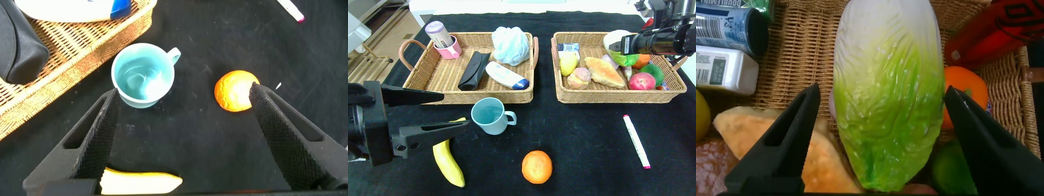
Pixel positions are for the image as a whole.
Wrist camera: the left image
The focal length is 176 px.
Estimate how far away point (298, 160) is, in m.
0.07
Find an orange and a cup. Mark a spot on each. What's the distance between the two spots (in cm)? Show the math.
Orange: at (234, 91), depth ~ 28.2 cm
Cup: at (142, 74), depth ~ 30.9 cm
Gap in the image plane ~ 15.5 cm
Depth gap = 30.9 - 28.2 = 2.7 cm
Distance = sqrt(gap in the image plane**2 + depth gap**2) = sqrt(15.5**2 + 2.7**2) = 15.7 cm
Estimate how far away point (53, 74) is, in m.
0.23
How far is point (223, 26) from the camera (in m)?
0.38
